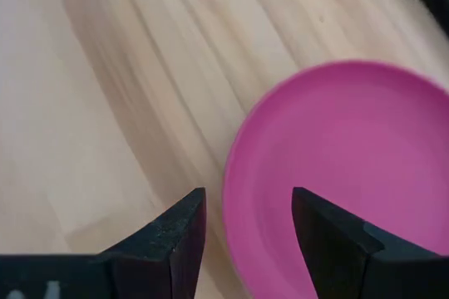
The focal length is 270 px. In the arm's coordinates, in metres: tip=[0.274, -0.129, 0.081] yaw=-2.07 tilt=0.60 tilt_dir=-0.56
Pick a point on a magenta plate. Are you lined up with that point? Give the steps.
Magenta plate: at (357, 133)
Spot straight below the gripper: (238, 205)
Offset right in the image ≈ 0.093 m
Offset up in the image ≈ 0.057 m
Image right, in the arm's axes = (cos(yaw), sin(yaw)) = (cos(-2.07), sin(-2.07)) = (-0.479, -0.878)
Image up, in the arm's axes = (-sin(yaw), cos(yaw)) = (0.878, -0.479)
Move = offset right * image right + offset up * image up = 0.093 * (-0.479, -0.878) + 0.057 * (0.878, -0.479) = (0.005, -0.109) m
New position = tip + move = (0.274, -0.129) + (0.005, -0.109) = (0.279, -0.238) m
Distance to move = sqrt(0.005^2 + (-0.109)^2) = 0.109 m
Lined up (within 0.02 m)? 0.109 >= 0.02, so no
